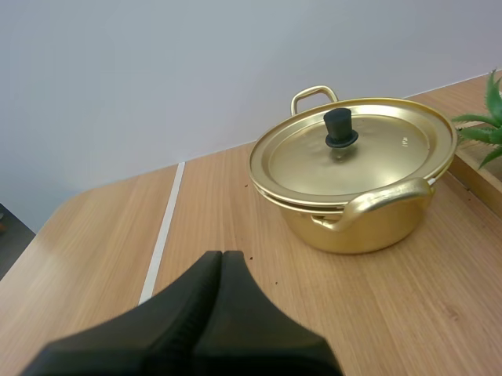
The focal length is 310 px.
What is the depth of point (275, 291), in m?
0.249
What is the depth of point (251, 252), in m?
0.292
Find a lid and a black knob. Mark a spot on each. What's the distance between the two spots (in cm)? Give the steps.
Lid: pixel (323, 157), depth ≈ 25.3 cm
Black knob: pixel (342, 136), depth ≈ 25.1 cm
Gap in the image plane ≈ 2.2 cm
Depth gap = 25.3 − 25.1 = 0.2 cm
Distance = √(gap in the image plane² + depth gap²) = √(2.2² + 0.2²) = 2.2 cm
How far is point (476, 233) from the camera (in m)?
0.239
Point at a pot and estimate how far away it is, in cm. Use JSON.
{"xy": [349, 168], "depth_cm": 23.2}
